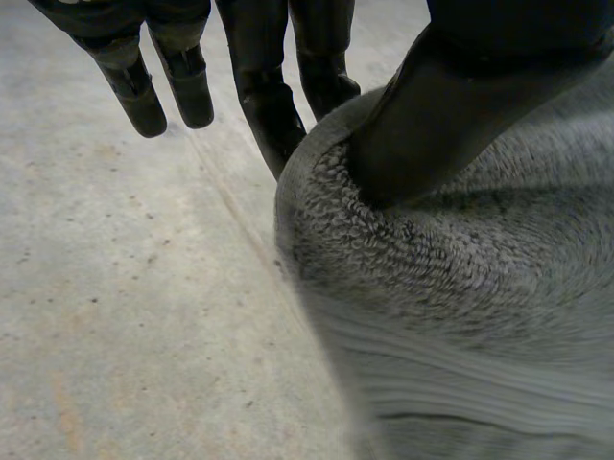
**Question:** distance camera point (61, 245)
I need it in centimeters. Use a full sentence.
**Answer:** From the lens, point (61, 245) is about 62.2 cm away.

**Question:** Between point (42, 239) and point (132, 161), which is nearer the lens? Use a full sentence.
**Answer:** Between point (132, 161) and point (42, 239), the one closer to the camera is point (42, 239).

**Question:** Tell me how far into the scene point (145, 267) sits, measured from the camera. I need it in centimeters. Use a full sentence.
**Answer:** Relative to the camera, point (145, 267) sits at a depth of 62.0 cm.

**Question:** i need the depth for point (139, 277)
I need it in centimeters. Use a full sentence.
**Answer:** In camera coordinates, point (139, 277) has a depth of 61.0 cm.

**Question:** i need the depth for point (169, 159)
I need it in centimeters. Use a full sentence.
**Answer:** The camera depth at point (169, 159) is 74.3 cm.

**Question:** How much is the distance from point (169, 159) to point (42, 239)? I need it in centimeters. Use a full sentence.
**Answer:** Measured in 3D, the distance from point (169, 159) to point (42, 239) is 25.9 cm.

